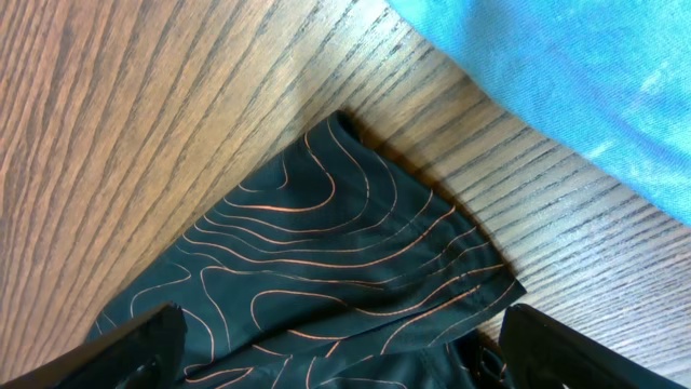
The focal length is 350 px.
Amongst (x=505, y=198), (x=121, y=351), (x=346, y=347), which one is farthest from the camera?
(x=346, y=347)

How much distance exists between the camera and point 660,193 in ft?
0.37

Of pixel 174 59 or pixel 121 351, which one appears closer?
pixel 121 351

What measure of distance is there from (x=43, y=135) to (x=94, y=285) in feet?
0.34

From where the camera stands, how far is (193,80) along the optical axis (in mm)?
144

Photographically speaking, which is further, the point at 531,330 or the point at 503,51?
the point at 503,51

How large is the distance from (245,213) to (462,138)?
0.327 feet

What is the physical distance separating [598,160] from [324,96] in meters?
0.10

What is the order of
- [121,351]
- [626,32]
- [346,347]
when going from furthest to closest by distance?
[346,347], [626,32], [121,351]

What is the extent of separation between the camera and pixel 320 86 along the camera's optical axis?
0.13 metres

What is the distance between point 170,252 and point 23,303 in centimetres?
16.7

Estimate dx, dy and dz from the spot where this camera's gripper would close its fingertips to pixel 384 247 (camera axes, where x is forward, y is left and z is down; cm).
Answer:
(5.6, -1.8, -1.1)

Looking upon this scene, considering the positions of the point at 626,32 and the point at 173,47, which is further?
the point at 173,47

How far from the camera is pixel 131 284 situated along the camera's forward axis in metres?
0.21

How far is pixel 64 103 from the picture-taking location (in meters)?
0.17

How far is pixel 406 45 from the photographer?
11.9cm

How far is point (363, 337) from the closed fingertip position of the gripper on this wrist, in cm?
7.7

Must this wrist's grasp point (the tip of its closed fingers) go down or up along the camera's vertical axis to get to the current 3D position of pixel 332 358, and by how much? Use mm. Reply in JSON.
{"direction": "down", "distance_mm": 50}

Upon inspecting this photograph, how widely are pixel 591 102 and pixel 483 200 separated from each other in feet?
0.16

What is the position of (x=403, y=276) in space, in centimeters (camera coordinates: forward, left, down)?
(15.3, -2.7, 3.6)

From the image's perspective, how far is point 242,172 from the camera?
159 mm

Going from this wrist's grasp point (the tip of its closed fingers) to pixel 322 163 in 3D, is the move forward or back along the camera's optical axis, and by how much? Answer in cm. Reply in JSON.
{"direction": "forward", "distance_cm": 3.5}

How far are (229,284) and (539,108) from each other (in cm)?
16.5

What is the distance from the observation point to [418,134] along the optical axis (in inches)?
5.18

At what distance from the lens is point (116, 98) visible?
0.516 ft

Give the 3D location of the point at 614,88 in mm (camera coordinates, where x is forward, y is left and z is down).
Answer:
(107, -84, -32)

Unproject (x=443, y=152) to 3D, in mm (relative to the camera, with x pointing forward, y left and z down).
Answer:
(132, -38, -15)
